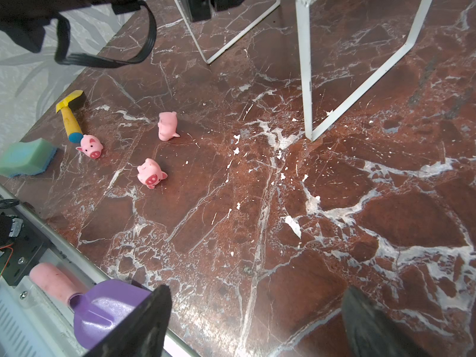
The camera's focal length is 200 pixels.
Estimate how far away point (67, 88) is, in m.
0.605
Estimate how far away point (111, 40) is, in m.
0.613
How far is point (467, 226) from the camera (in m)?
0.188
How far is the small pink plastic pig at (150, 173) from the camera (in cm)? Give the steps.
True span ≈ 3.9 cm
Edge pixels: (142, 164), (158, 183)
Span in pixels = sqrt((158 - 142)^2 + (183 - 164)^2) = 25 px
Distance = focal length * true span / span in pixels = 200 * 3.9 / 25 = 31.2 cm
